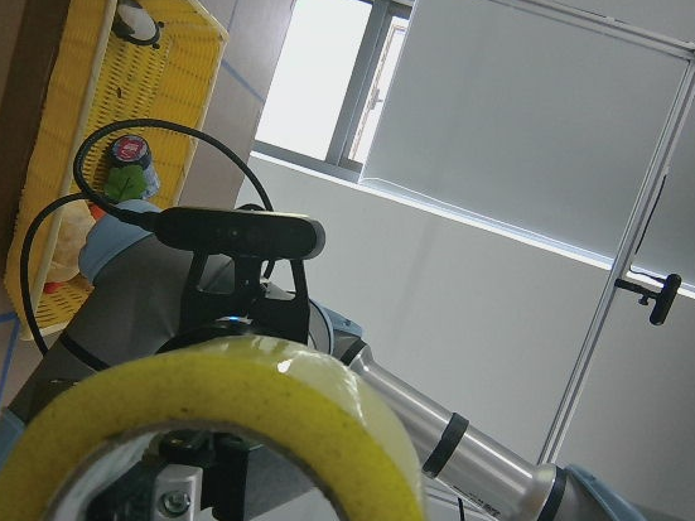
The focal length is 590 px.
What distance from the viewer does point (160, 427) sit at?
0.447ft

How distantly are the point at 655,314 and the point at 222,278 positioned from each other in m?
1.19

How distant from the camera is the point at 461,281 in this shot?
232.9 cm

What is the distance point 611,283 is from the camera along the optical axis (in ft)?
4.38

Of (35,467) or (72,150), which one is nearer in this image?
(35,467)

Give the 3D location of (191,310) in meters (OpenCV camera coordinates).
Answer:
(-0.088, 0.028, 0.325)

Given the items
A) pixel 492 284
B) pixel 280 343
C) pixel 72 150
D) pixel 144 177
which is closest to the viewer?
pixel 280 343

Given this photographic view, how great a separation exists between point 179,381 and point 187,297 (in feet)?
0.64

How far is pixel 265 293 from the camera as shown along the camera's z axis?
0.34 m

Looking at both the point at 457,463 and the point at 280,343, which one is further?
the point at 457,463

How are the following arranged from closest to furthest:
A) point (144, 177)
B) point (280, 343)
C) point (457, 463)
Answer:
point (280, 343)
point (457, 463)
point (144, 177)

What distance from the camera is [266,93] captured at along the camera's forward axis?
1371 millimetres

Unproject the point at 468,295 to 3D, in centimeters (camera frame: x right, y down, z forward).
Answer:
(47.8, 14.0, 232.9)

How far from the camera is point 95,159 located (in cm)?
68.4

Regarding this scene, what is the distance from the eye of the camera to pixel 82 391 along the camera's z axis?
0.463 ft

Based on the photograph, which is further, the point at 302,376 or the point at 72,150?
the point at 72,150

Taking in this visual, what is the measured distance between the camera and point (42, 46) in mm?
533

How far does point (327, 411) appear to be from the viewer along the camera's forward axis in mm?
134

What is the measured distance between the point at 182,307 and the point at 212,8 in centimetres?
71.4

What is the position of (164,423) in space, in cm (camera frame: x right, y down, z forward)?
(-4.3, 3.8, 13.6)

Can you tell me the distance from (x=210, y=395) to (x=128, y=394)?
2.0 centimetres

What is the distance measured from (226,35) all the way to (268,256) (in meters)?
0.57

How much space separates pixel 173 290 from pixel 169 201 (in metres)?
0.48
